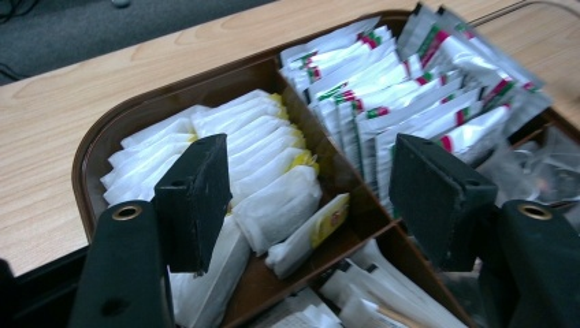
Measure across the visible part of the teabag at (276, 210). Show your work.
Physical size ≈ 5.4 cm
Edges: (244, 232), (317, 185)
Size in the image = √((317 - 244)² + (232 - 185)²) = 87 px
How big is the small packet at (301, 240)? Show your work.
Physical size ≈ 5.9 cm
Edges: (271, 268), (348, 200)
Size in the image = √((348 - 271)² + (268 - 200)²) = 103 px
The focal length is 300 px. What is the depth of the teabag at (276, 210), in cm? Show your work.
Distance = focal length · physical size / size in the image = 300 · 5.4 / 87 = 18.6 cm
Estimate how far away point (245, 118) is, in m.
0.186
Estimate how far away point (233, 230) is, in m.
0.166
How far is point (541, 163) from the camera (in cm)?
16.4
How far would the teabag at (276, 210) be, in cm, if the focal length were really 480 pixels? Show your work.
Distance = focal length · physical size / size in the image = 480 · 5.4 / 87 = 29.8 cm
